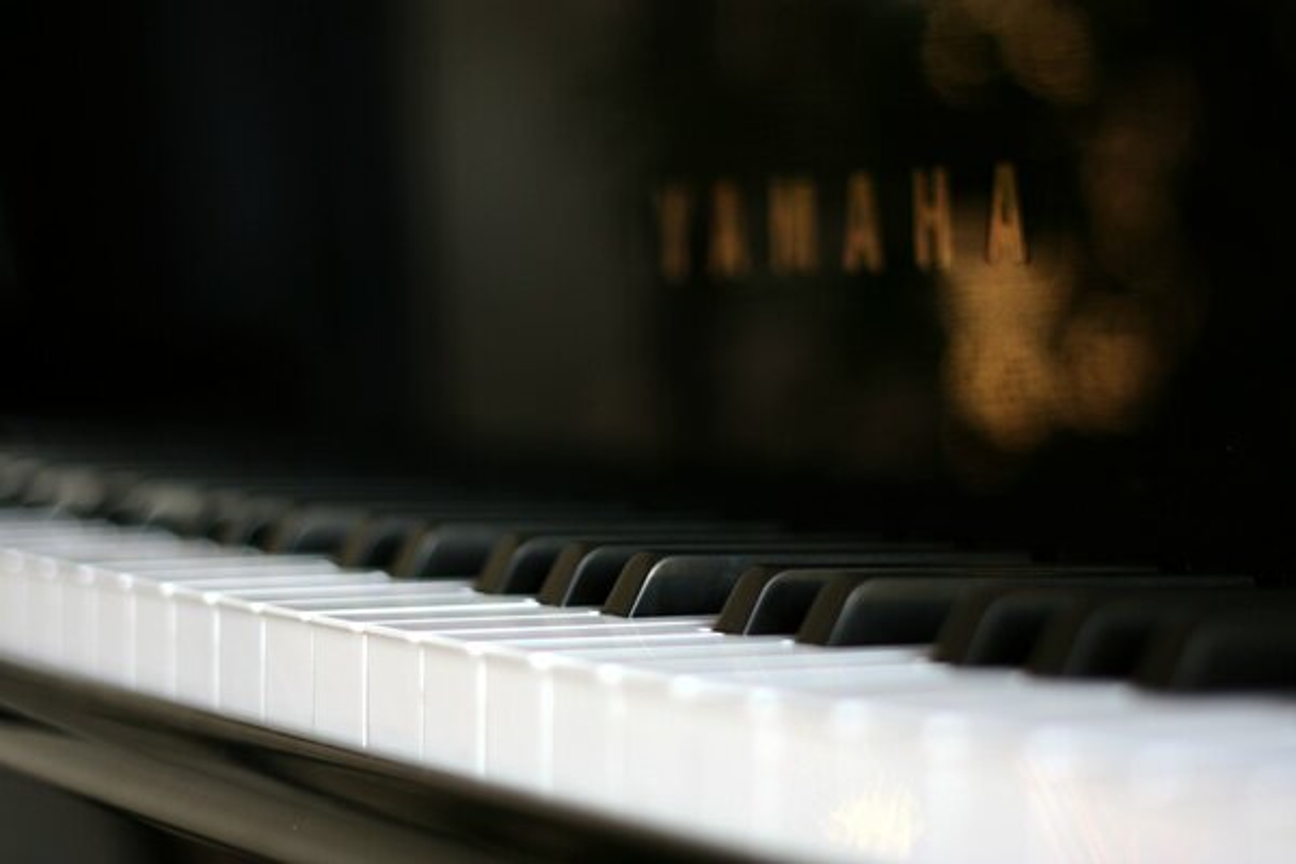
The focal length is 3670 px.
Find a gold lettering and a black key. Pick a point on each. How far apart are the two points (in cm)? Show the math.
Gold lettering: at (934, 219), depth ≈ 78.0 cm
Black key: at (724, 573), depth ≈ 71.2 cm
Gap in the image plane ≈ 8.6 cm
Depth gap = 78.0 - 71.2 = 6.8 cm
Distance = √(gap in the image plane² + depth gap²) = √(8.6² + 6.8²) = 11.0 cm
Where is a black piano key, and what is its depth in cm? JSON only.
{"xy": [927, 603], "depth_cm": 66.0}
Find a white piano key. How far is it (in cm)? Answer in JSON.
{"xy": [340, 681], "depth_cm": 69.1}
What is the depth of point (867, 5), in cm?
80.6
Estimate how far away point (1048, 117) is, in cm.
74.3
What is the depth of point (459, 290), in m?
0.976
